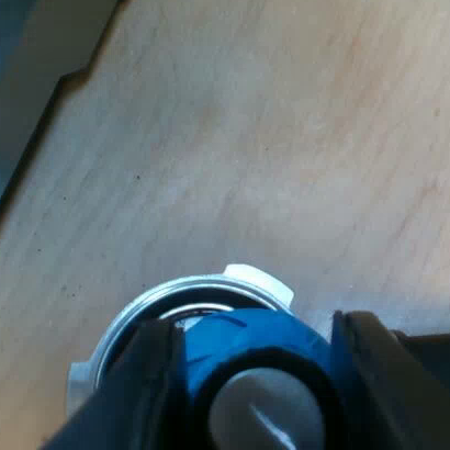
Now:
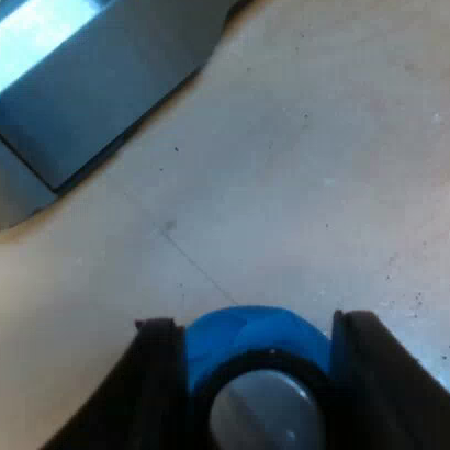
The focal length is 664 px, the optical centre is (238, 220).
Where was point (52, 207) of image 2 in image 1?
out of view
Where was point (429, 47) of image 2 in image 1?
[57, 411]
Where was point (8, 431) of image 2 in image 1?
out of view
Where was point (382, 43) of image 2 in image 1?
[17, 424]
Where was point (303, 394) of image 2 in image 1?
moved
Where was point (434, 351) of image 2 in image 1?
out of view
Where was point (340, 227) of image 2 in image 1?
out of view
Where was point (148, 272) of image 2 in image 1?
out of view
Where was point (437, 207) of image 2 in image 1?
out of view
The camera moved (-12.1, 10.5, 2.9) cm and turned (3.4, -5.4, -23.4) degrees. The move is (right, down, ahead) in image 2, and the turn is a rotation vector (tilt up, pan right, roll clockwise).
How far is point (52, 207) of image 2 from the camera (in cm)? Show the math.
In image 1: out of view, so can't triangulate
Estimated depth ≈ 18.9 cm
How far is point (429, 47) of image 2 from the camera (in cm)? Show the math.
In image 1: (57, 411)
Lens distortion: small
Corrected for the turn = (57, 411) rotated by (-3.4, 5.4, 23.4) degrees = (51, 373)
Shift in x = 51 − 429 = -378 px
Pixels from centre = 51 − 238 = -187 px
Depth = (focal length × move right − pixels from centre × move ahead) / shift = (664 × (-12.1) − (-187) × 2.9) / (-378) = (-8034.4 − (-542.3)) / (-378) = -7492.1 / (-378) = 19.8 cm
